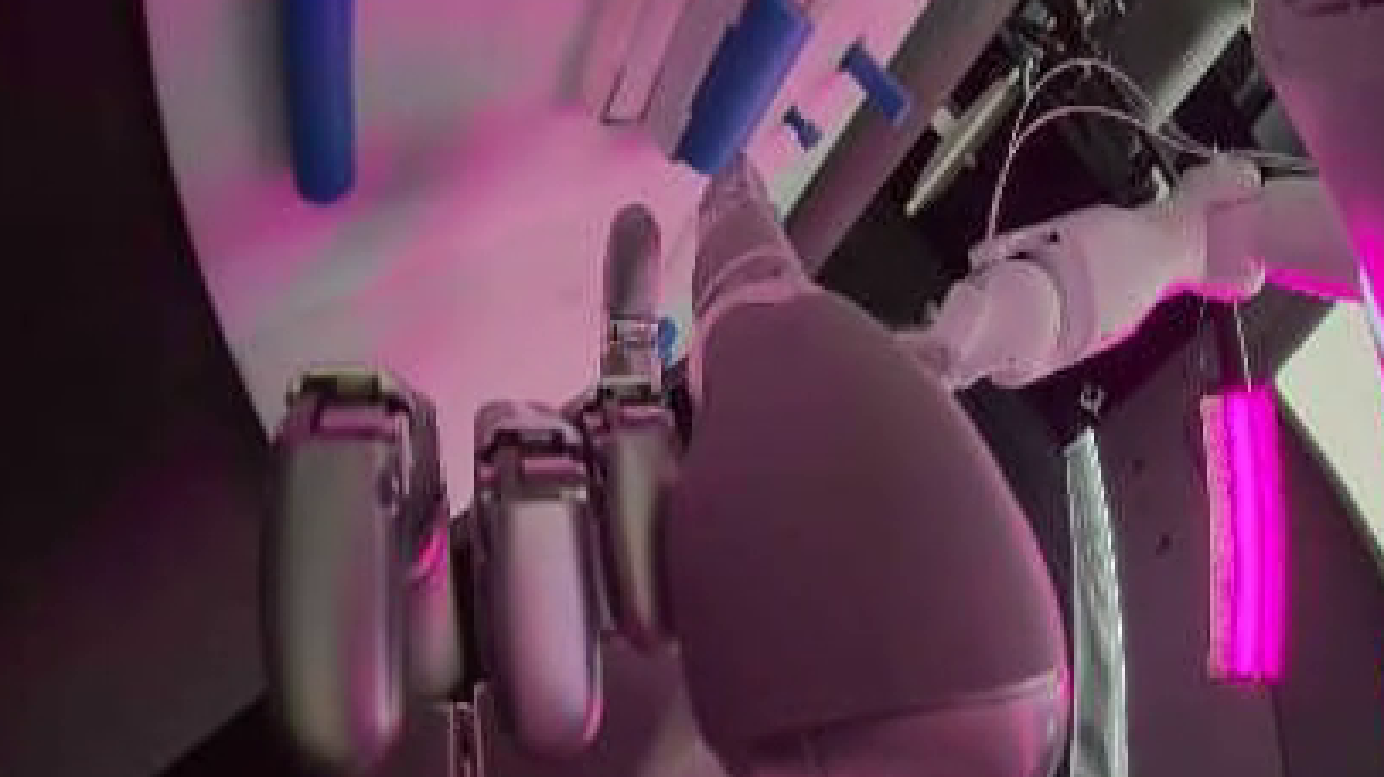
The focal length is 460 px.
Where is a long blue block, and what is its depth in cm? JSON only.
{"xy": [744, 66], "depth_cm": 14.0}
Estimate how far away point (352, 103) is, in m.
0.067
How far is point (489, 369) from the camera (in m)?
0.209
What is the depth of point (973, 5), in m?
0.365
